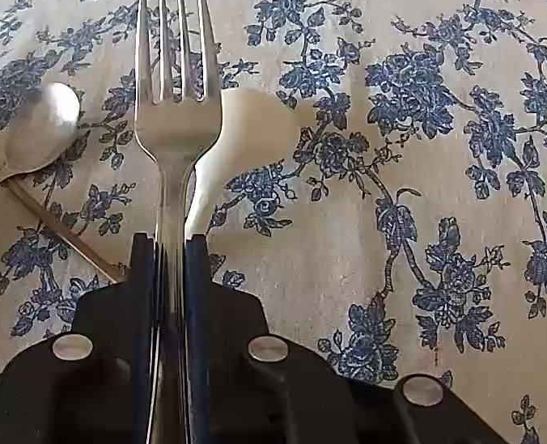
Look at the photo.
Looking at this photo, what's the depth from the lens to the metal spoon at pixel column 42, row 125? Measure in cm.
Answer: I'd say 24.2 cm.
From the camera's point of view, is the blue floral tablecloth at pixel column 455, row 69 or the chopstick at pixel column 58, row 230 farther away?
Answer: The more distant is the blue floral tablecloth.
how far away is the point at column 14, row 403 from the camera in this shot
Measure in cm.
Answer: It's 6.4 cm away.
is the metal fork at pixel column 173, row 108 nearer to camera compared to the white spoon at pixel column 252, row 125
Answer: Yes
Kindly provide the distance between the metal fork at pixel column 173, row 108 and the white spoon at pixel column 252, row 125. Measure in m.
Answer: Straight line: 0.076 m.
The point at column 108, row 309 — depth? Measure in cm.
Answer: Estimated at 9.3 cm.
